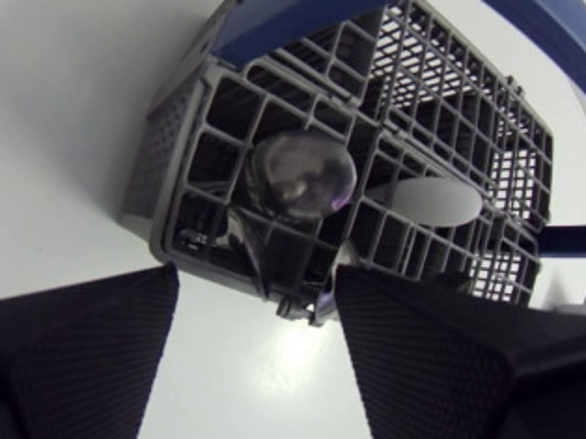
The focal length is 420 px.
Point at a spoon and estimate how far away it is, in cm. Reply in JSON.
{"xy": [310, 178], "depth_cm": 12.2}
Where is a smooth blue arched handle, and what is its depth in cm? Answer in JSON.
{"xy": [542, 2], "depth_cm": 6.2}
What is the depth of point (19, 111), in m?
0.208
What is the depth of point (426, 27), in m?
0.178
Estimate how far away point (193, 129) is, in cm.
12.6
